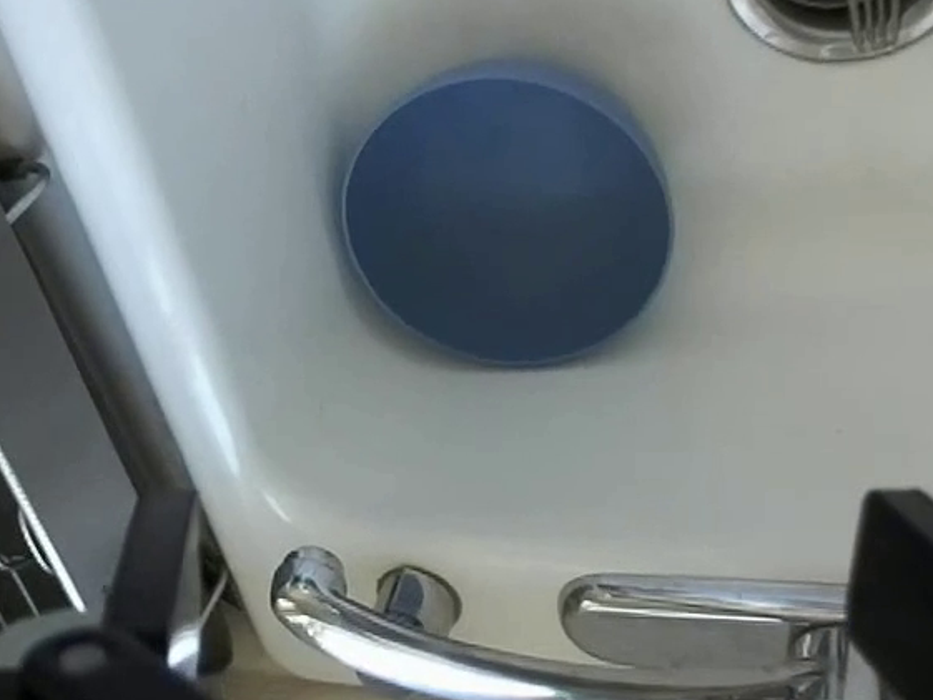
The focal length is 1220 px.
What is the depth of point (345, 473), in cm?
66.6
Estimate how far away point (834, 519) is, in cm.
56.3
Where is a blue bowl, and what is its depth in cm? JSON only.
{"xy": [508, 213], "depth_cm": 67.4}
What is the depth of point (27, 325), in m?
0.525
